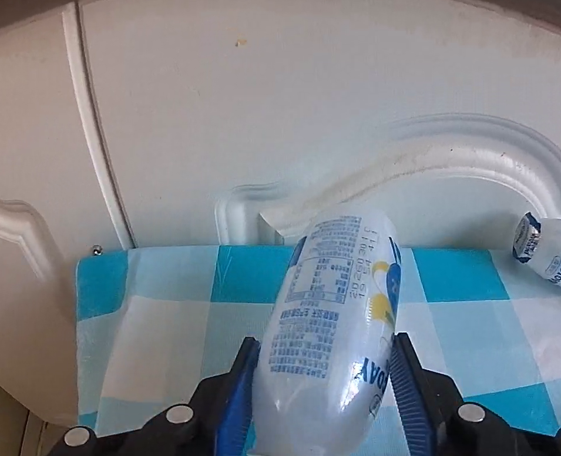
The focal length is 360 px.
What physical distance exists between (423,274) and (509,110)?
0.344 feet

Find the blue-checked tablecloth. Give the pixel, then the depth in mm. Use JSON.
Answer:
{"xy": [537, 352], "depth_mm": 149}

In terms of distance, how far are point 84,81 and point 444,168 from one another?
195mm

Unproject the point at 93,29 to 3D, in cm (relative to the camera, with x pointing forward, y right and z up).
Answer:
(13.3, -8.9, 9.3)

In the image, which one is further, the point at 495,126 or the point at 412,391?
the point at 495,126

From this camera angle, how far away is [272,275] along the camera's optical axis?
0.19 metres

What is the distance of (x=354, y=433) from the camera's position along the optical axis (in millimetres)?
84

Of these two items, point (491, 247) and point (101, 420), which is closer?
point (101, 420)

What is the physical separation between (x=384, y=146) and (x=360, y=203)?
3.6cm

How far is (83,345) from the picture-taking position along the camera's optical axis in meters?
0.18

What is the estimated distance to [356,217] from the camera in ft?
0.44

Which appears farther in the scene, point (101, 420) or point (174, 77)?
point (174, 77)

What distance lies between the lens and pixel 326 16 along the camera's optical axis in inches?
5.25

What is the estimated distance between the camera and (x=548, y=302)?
174 millimetres

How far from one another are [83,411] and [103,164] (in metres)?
0.13

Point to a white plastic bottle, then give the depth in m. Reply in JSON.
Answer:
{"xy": [325, 316], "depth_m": 0.101}

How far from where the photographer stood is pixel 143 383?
142mm

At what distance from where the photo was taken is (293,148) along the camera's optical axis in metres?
0.18

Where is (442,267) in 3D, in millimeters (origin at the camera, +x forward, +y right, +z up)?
(196, 95, -22)
